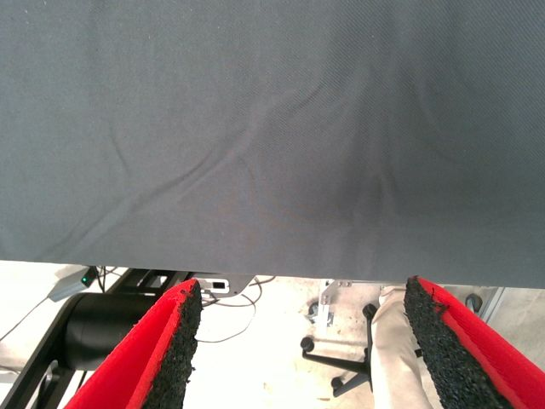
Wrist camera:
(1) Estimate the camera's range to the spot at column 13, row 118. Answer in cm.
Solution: 18.9 centimeters
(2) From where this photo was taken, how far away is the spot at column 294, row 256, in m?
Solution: 0.234 meters
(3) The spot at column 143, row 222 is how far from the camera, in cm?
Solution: 22.5 centimeters
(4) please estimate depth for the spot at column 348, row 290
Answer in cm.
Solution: 153.9 centimeters
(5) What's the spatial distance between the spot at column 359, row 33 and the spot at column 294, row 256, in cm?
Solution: 14.4 centimeters
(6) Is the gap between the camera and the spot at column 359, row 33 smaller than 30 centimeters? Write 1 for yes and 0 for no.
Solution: 1
